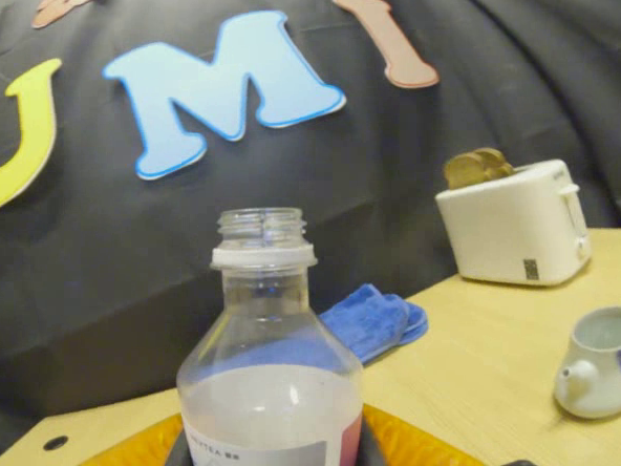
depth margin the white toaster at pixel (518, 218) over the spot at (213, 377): 28.3 cm.
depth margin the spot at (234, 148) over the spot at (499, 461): 36.3 cm.
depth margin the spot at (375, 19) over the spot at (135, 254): 11.8 cm.
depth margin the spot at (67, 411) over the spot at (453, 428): 21.8 cm.
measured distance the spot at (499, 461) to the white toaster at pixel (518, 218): 32.4 cm.
